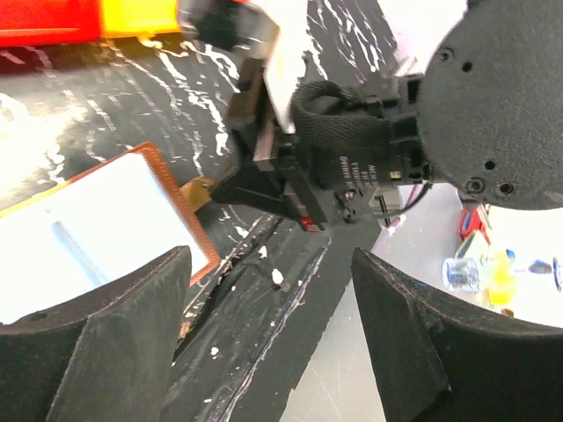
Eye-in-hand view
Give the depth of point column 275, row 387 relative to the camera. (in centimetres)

Depth: 31.0 cm.

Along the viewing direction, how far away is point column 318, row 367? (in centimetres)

Looks like 35.1 cm.

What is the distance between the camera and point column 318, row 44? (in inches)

Roughly 17.1 in from the viewpoint.

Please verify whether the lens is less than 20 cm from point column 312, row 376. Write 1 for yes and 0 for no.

0

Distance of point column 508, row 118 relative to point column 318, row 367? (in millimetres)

I'd say 321 mm.

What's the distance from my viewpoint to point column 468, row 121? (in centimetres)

About 9.0 cm.

